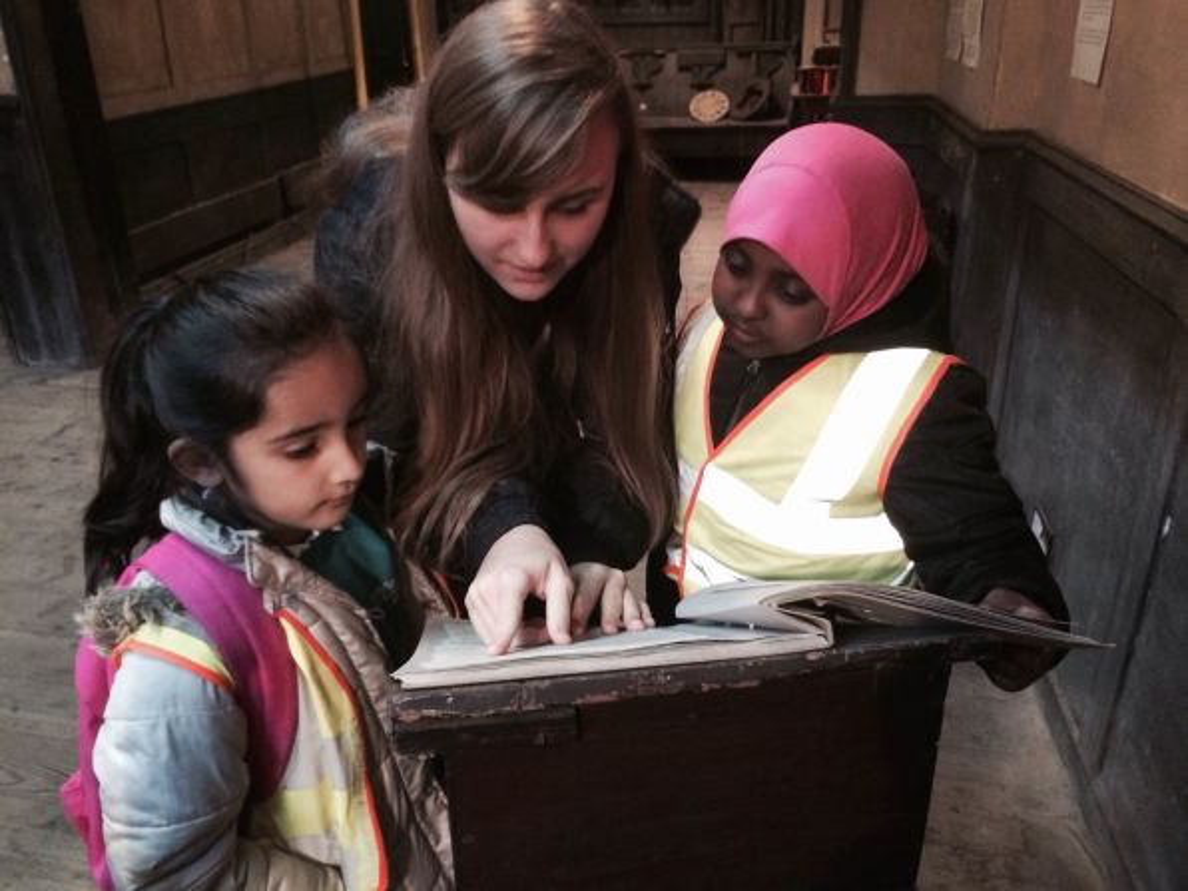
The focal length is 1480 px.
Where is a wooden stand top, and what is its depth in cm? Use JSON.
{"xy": [660, 680], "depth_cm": 111.8}
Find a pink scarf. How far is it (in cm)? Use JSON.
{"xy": [834, 216], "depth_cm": 144.8}
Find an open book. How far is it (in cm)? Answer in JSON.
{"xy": [718, 630], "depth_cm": 116.7}
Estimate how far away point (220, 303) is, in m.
1.36
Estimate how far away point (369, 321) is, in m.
1.61
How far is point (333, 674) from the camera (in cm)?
135.1
